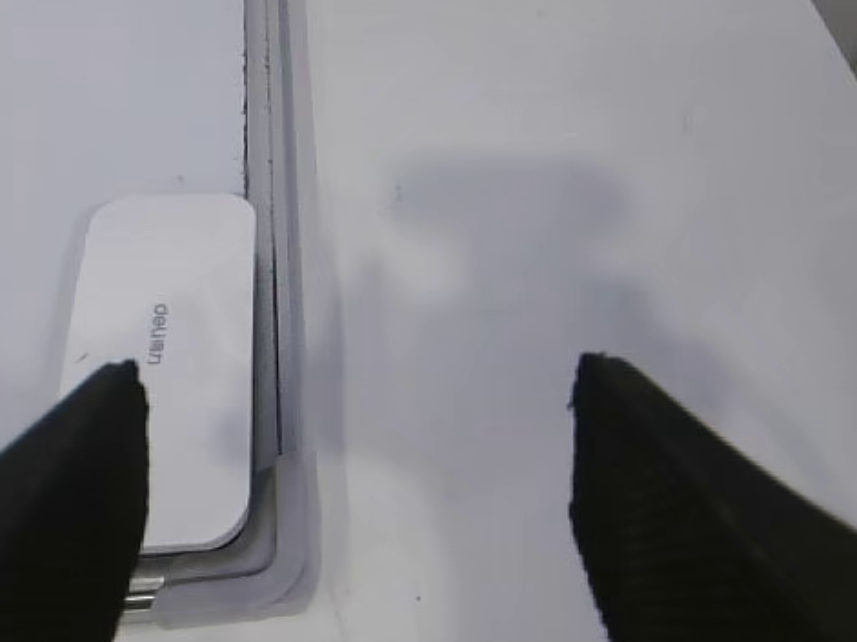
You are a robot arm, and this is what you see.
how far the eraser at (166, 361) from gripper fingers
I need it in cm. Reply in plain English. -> Close to 18.0 cm.
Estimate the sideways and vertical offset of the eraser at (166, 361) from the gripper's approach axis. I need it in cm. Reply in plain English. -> Move 5.9 cm left and 8.5 cm down.
